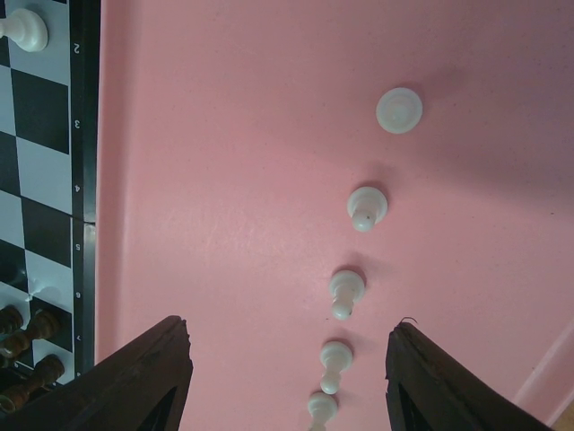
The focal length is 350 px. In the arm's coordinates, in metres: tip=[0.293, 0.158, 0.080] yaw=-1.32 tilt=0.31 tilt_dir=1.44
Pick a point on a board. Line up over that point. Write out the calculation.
Board: at (48, 85)
Where the gripper would land: (334, 244)
Offset right in the image: about -0.127 m
Offset up in the image: about 0.067 m
Image right, in the arm's axes = (cos(yaw), sin(yaw)) = (cos(-1.32), sin(-1.32)) = (0.248, -0.969)
Image up, in the arm's axes = (-sin(yaw), cos(yaw)) = (0.969, 0.248)
Move = offset right * image right + offset up * image up = -0.127 * (0.248, -0.969) + 0.067 * (0.969, 0.248) = (0.033, 0.140) m
New position = tip + move = (0.293, 0.158) + (0.033, 0.140) = (0.326, 0.298) m
Distance to move = sqrt(0.033^2 + 0.140^2) = 0.144 m
Lined up before the move (within 0.02 m)? 0.144 >= 0.02, so no
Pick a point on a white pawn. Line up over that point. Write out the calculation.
White pawn: at (335, 354)
Where the gripper would land: (334, 244)
Offset right in the image: about 0.005 m
Offset up in the image: about -0.055 m
Image right, in the arm's axes = (cos(yaw), sin(yaw)) = (cos(-1.32), sin(-1.32)) = (0.248, -0.969)
Image up, in the arm's axes = (-sin(yaw), cos(yaw)) = (0.969, 0.248)
Move = offset right * image right + offset up * image up = 0.005 * (0.248, -0.969) + (-0.055) * (0.969, 0.248) = (-0.052, -0.018) m
New position = tip + move = (0.293, 0.158) + (-0.052, -0.018) = (0.241, 0.140) m
Distance to move = sqrt((-0.052)^2 + (-0.018)^2) = 0.055 m
Lined up before the move (within 0.02 m)? 0.055 >= 0.02, so no
